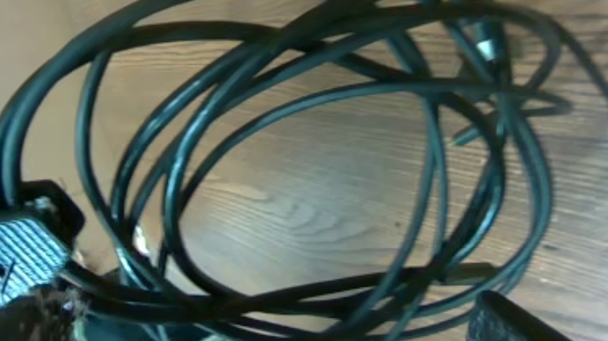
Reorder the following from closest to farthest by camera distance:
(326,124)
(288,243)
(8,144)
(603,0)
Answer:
(8,144) < (603,0) < (326,124) < (288,243)

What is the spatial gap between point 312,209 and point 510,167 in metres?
0.201

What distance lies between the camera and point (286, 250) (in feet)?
1.734

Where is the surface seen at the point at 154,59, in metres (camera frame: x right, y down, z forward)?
(-0.175, -0.130, 0.603)

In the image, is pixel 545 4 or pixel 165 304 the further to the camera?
pixel 545 4

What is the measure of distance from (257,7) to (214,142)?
0.641 ft

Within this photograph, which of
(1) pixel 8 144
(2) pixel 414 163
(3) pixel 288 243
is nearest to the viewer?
(1) pixel 8 144

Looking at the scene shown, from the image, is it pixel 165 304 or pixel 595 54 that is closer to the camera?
pixel 165 304

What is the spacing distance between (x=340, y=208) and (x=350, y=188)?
0.086 feet

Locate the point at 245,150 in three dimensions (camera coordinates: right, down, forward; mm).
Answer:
(-57, -20, 516)

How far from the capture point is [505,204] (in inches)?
12.05

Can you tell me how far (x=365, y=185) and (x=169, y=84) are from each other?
0.301 meters

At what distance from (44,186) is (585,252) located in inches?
10.23

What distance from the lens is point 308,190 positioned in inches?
18.03

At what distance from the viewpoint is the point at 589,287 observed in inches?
11.30

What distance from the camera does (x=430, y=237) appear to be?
0.364 m

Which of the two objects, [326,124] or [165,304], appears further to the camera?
[326,124]

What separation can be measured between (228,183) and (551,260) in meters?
0.352

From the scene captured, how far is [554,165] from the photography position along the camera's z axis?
27.3 cm

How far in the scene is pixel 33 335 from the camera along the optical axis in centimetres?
7.7

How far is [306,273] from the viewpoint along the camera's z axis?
517mm

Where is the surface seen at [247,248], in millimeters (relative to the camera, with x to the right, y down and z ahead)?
(-64, 87, 602)

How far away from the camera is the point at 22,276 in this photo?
0.407 ft
